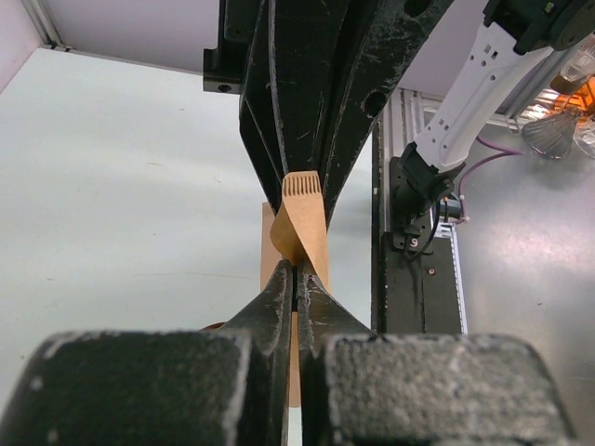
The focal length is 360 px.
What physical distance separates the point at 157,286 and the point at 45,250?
17.6cm

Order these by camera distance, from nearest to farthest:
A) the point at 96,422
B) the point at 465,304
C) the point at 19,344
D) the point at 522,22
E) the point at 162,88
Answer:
1. the point at 96,422
2. the point at 522,22
3. the point at 19,344
4. the point at 465,304
5. the point at 162,88

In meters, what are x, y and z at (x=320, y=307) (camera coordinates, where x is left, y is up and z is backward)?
(-0.005, -0.021, -0.095)

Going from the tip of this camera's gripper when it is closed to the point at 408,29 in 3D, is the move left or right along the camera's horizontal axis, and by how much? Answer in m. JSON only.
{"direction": "right", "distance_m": 0.036}

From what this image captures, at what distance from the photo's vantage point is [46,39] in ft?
2.50

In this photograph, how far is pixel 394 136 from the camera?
0.73 m

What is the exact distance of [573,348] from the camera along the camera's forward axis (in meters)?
0.56

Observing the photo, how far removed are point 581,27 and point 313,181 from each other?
0.35 meters

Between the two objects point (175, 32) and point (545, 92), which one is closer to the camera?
point (175, 32)

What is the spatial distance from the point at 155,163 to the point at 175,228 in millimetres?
136

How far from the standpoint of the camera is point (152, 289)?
520mm

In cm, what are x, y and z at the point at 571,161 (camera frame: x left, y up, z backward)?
(-57.7, 13.7, -76.7)

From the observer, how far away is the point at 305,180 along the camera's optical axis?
0.14 metres

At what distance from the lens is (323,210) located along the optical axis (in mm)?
136

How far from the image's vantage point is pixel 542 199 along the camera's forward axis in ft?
2.30

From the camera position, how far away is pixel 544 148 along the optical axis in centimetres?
76.5

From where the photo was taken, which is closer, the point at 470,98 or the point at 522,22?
the point at 522,22

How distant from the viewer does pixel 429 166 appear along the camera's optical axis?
51.9cm

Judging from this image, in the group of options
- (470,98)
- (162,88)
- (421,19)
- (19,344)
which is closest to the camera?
(421,19)

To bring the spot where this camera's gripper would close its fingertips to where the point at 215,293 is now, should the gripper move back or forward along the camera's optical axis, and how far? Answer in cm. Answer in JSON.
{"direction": "forward", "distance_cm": 38.0}

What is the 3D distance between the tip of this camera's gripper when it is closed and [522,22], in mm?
351

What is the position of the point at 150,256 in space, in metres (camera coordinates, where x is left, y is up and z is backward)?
(0.227, -0.047, -0.545)

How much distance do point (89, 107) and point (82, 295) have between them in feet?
1.22

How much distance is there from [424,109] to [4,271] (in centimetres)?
80.3

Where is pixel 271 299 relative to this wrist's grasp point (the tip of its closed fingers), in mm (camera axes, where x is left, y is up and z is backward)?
(6, -3, 48)

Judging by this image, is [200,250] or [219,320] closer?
[219,320]

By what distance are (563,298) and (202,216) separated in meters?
0.61
